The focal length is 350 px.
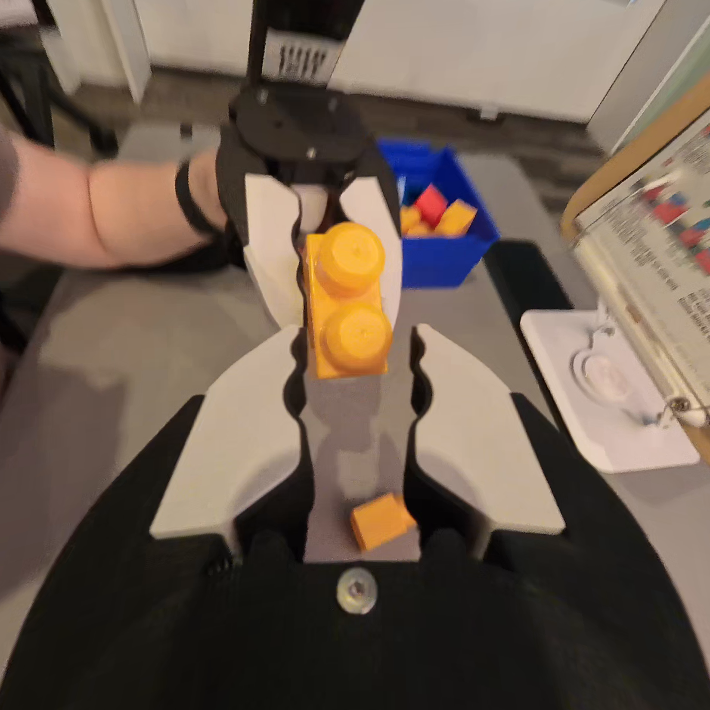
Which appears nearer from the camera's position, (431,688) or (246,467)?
(431,688)

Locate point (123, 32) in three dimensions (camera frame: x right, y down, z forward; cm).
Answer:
(-123.8, -172.8, 186.1)

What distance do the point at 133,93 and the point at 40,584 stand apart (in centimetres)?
264.0

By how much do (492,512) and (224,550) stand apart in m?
0.049

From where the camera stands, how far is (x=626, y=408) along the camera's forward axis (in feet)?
1.386

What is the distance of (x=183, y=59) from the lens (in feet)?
7.288

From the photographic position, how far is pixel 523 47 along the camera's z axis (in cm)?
236.6

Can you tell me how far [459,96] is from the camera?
2576 mm

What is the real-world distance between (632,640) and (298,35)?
9.14 inches

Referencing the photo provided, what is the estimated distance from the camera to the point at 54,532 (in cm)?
29.0

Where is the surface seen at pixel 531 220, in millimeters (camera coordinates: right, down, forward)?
(329, -249, 633)

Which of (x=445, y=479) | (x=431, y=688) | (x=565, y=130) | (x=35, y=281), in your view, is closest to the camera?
(x=431, y=688)

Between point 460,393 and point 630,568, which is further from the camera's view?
point 460,393

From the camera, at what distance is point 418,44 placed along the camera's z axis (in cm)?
229.2

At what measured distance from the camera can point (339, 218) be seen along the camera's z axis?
0.198 metres

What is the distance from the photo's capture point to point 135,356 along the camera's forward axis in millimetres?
383

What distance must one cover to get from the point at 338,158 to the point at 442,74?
3.032 metres

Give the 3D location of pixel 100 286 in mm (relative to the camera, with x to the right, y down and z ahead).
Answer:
(-306, -83, 426)

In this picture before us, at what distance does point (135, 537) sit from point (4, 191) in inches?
15.04

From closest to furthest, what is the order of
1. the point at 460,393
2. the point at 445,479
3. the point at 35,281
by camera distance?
the point at 445,479
the point at 460,393
the point at 35,281

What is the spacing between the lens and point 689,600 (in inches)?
12.64

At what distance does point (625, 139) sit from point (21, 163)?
152.48 inches
